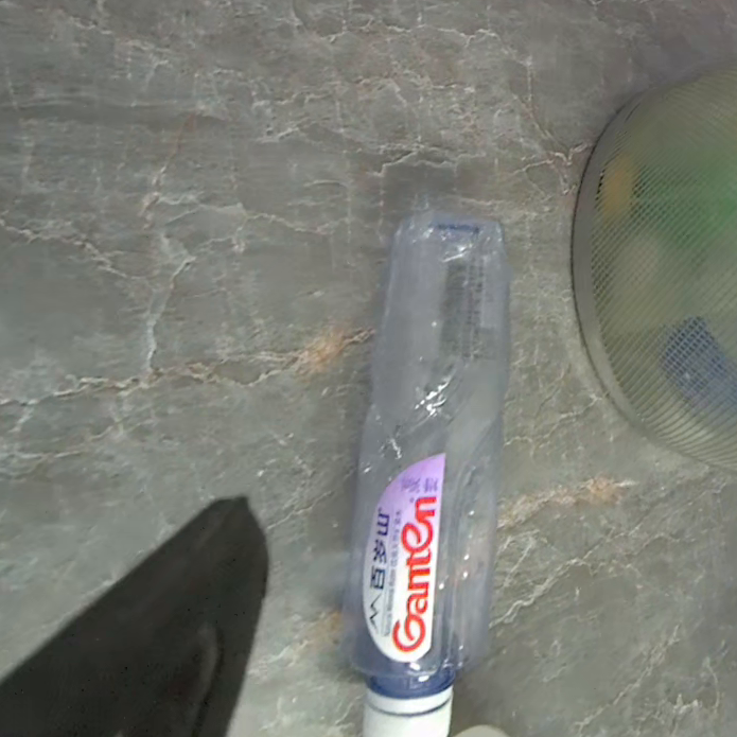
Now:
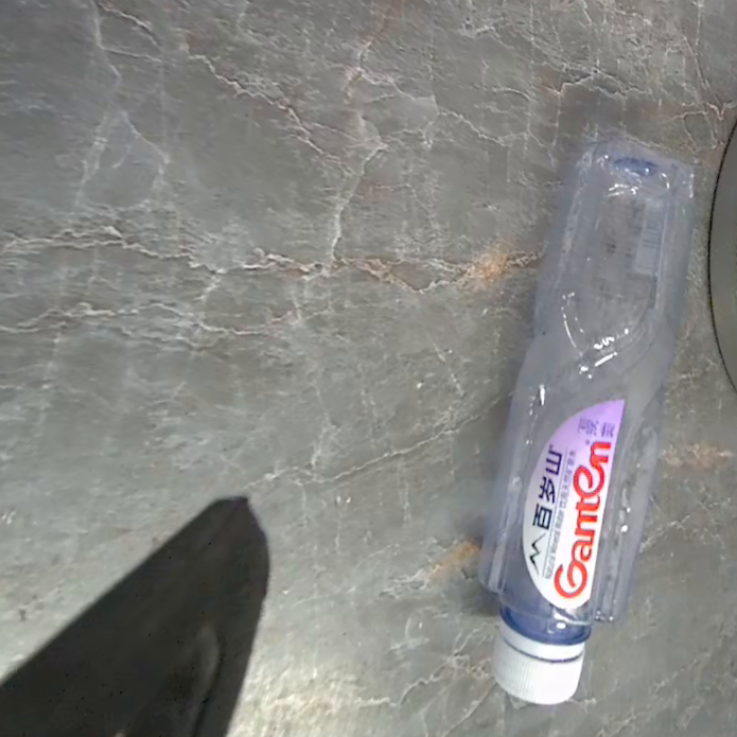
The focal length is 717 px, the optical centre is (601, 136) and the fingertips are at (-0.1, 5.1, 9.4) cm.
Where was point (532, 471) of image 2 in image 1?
[368, 535]
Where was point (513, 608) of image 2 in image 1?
[368, 670]
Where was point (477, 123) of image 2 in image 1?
[292, 219]
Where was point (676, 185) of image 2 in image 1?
[491, 240]
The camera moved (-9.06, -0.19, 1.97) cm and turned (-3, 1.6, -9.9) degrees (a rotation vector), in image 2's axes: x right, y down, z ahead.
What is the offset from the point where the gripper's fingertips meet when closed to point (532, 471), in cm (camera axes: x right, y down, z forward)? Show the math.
In image 1: (368, 535)
Lens distortion: small
Without the rotation = (368, 535) rotated by (3, -1.6, 9.9) degrees = (291, 445)
Shift in x = 291 - 532 = -241 px
Pixels from centre = 291 - 601 = -310 px
Depth = (focal length · move right - pixels from centre · move ahead) / shift = (717 · (-9.06) - (-310) · 1.97) / (-241) = (-6496.02 - (-610.7)) / (-241) = -5885.32 / (-241) = 24.4 cm
Right of the camera ≈ -2.4 cm
Down from the camera ≈ 10.7 cm
From the fingertips = (right, down, depth) - fingertips = (-2.4, 10.7, 24.4) - (-0.1, 5.1, 9.4) = (-2.3, 5.6, 15.0) cm
Between the fingers? no
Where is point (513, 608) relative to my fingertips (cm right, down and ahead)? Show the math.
In image 1: (368, 670)
Lens distortion: small
Without the rotation = (368, 670) rotated by (3, -1.6, 9.9) degrees = (271, 572)
Shift in x = 271 - 513 = -242 px
Pixels from centre = 271 - 601 = -330 px
Depth = (focal length · move right - pixels from centre · move ahead) / shift = (717 · (-9.06) - (-330) · 1.97) / (-242) = (-6496.02 - (-650.1)) / (-242) = -5845.92 / (-242) = 24.2 cm
Right of the camera ≈ -3.0 cm
Down from the camera ≈ 14.9 cm
From the fingertips = (right, down, depth) - fingertips = (-3.0, 14.9, 24.2) - (-0.1, 5.1, 9.4) = (-2.9, 9.8, 14.8) cm
Between the fingers? no
